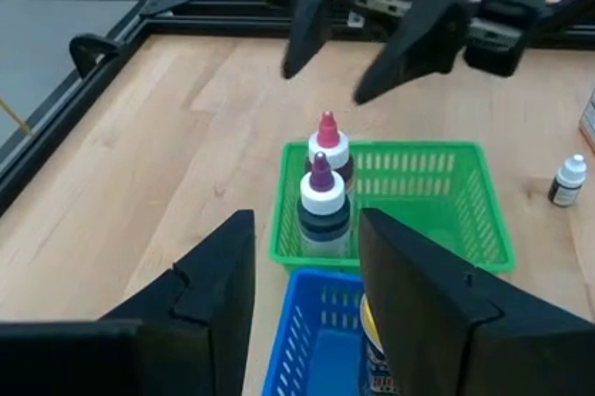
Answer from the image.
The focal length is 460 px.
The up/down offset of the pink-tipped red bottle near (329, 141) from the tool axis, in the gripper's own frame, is 1.7 inches down.
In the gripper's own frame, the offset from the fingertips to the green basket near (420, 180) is 4.6 inches right, 3.9 inches down and 9.5 inches forward.
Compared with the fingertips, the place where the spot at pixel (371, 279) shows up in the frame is lower.
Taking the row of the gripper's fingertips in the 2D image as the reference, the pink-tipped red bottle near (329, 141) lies above it.
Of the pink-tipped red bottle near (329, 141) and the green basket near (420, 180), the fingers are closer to the pink-tipped red bottle.
